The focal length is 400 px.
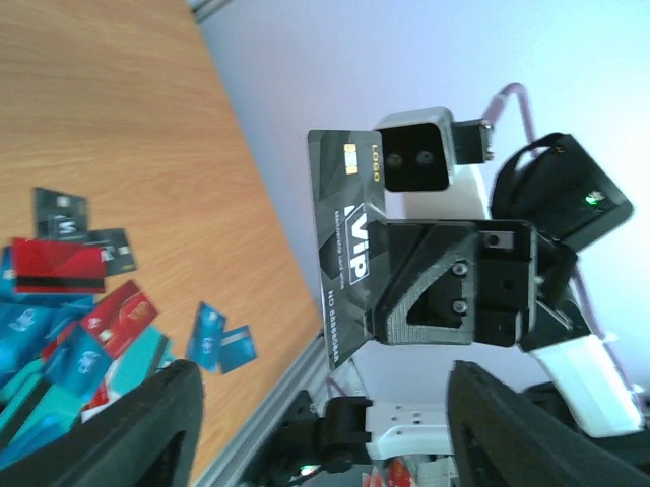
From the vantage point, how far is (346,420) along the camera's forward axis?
0.53m

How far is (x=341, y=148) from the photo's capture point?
13.9 centimetres

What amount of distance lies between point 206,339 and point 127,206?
0.659 feet

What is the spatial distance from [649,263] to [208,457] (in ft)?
2.38

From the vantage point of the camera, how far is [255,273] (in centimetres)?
68.1

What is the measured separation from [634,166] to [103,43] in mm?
810

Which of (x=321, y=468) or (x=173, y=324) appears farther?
(x=321, y=468)

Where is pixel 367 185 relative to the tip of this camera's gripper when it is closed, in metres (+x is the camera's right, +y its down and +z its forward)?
(0.017, -0.055, 0.058)

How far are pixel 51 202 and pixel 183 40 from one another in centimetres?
44.9

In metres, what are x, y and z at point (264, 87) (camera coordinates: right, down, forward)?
(-0.114, -0.306, 0.793)

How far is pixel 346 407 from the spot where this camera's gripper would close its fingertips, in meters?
0.49

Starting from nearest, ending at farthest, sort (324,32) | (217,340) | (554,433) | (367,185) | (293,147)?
1. (554,433)
2. (367,185)
3. (217,340)
4. (324,32)
5. (293,147)

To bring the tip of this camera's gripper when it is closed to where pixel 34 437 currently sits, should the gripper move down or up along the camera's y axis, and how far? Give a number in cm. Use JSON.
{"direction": "down", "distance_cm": 12.9}

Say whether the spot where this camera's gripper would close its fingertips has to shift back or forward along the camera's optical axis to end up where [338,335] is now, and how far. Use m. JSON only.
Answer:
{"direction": "forward", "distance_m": 0.049}

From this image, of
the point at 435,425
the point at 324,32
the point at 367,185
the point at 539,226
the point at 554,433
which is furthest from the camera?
the point at 324,32

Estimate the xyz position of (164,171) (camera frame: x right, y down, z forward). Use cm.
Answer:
(-22.6, -9.9, 56.9)

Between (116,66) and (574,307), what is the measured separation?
2.029ft

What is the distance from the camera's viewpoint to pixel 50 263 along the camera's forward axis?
1.265 feet

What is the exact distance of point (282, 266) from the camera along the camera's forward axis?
2.524 ft

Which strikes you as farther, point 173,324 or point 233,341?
point 233,341

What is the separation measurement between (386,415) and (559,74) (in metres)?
0.58

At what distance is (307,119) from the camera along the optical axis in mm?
778

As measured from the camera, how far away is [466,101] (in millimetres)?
674

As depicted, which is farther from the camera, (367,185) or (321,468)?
(321,468)

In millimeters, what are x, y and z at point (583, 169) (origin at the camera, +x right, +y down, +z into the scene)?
(164, -44, 247)

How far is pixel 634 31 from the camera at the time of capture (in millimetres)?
578

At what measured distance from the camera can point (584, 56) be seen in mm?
604
